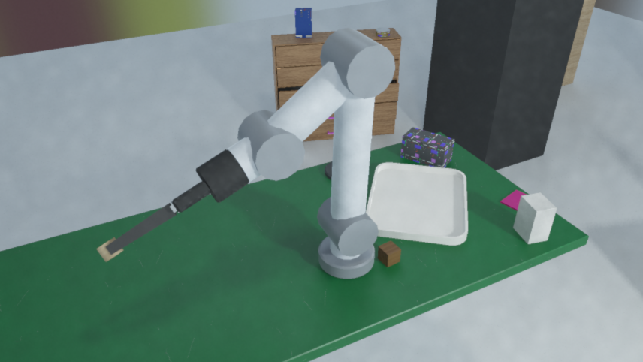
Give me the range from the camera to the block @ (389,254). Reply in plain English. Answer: Roughly 111.2cm.
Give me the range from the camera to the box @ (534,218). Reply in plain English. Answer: Roughly 114.5cm.
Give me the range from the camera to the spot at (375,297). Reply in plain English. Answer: Roughly 105.6cm.
